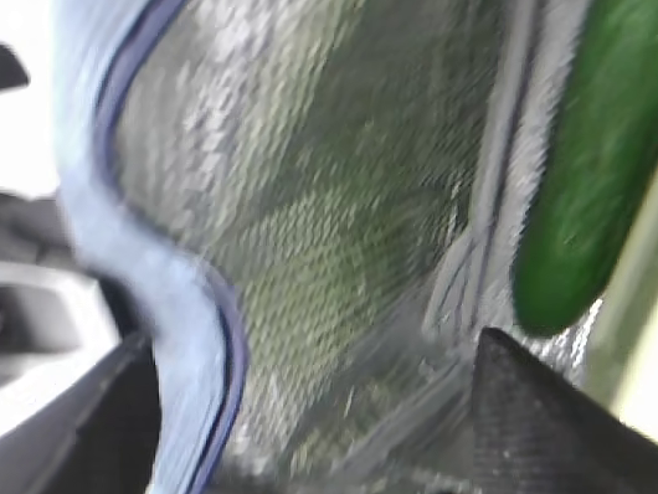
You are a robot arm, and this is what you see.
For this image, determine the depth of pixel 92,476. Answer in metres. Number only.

0.089

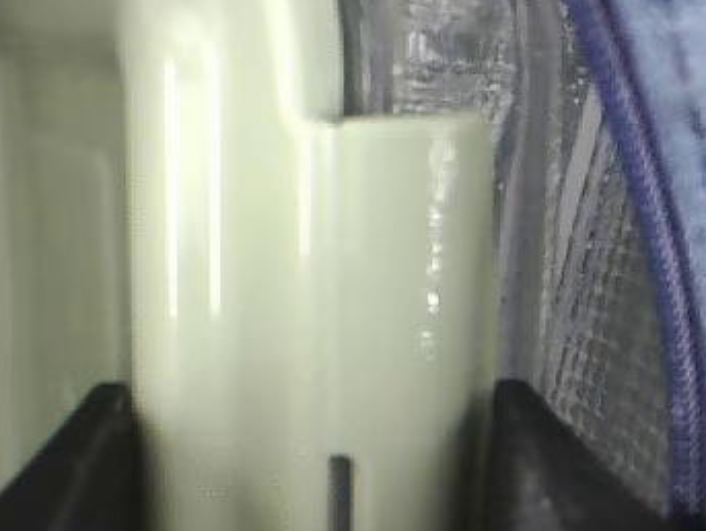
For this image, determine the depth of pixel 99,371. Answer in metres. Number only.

0.126

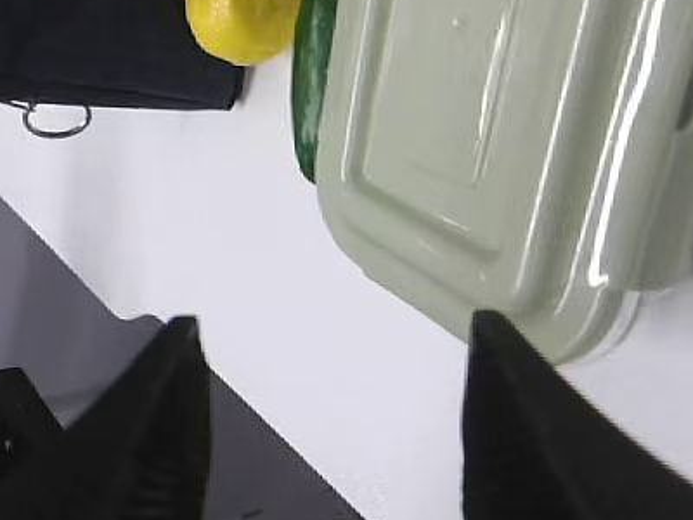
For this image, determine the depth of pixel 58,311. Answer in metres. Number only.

1.049

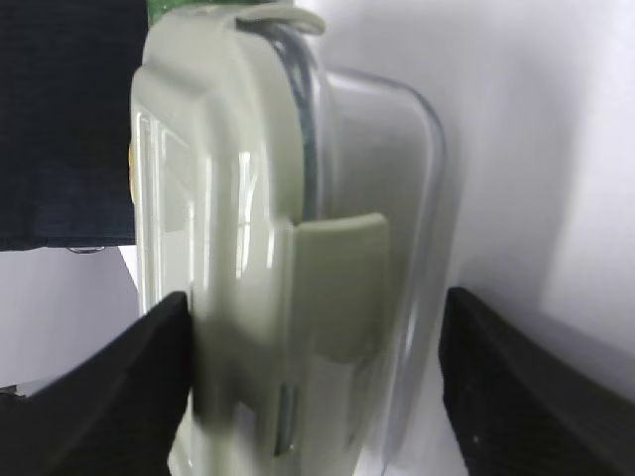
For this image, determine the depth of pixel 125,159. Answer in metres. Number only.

0.284

